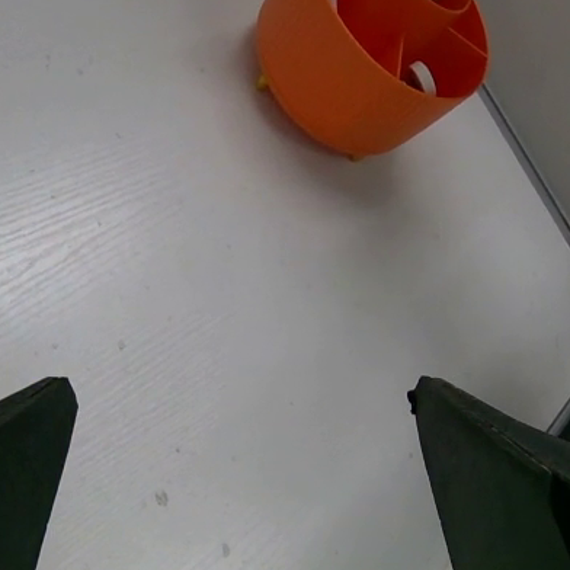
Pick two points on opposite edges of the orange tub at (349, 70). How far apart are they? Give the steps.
Actual size ≈ 15.9 cm
Opposite edges: (258, 64), (487, 64)
Size in pixels = 487 - 258 = 229 px
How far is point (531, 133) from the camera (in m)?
0.606
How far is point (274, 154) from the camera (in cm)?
39.7
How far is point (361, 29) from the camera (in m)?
0.358
